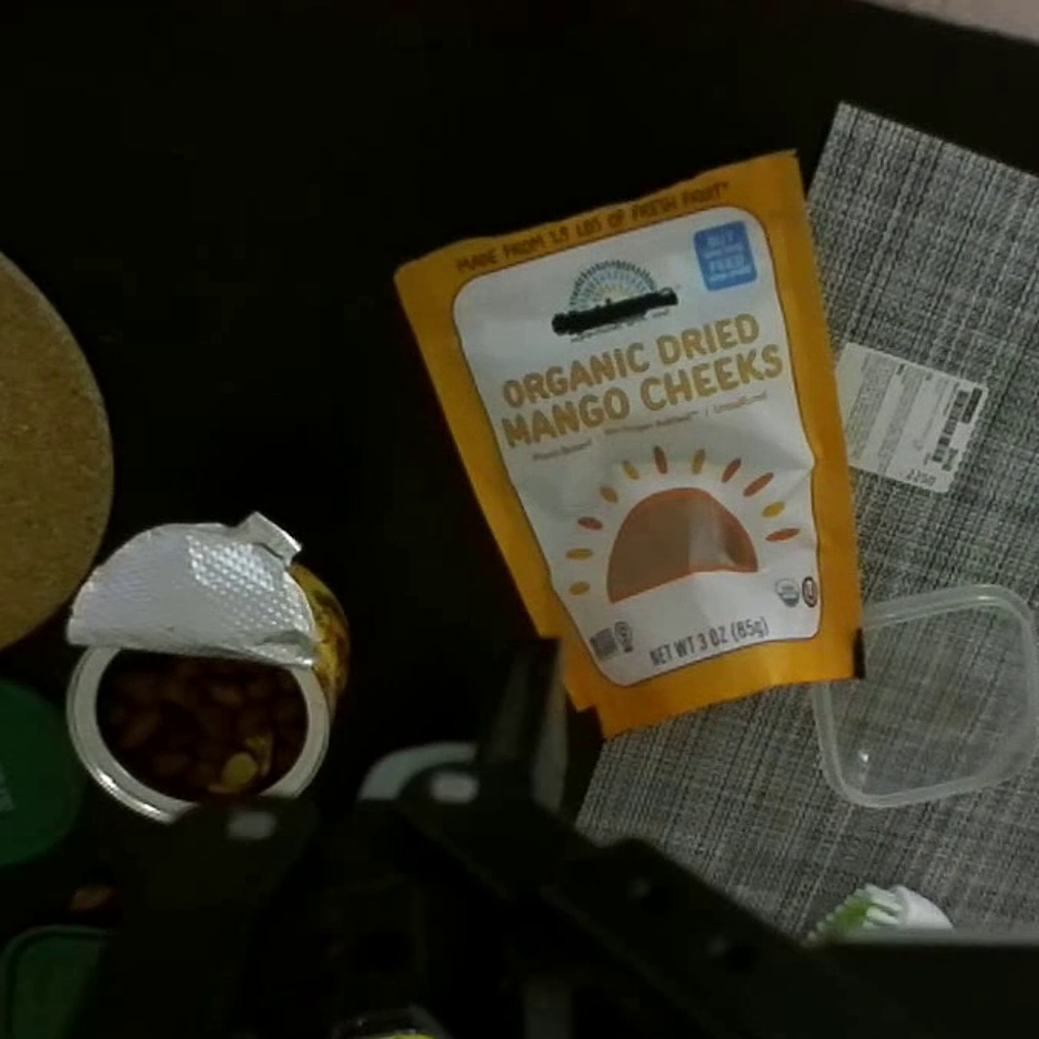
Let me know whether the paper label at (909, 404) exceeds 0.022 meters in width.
yes
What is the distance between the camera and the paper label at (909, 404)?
43.0 centimeters or so.
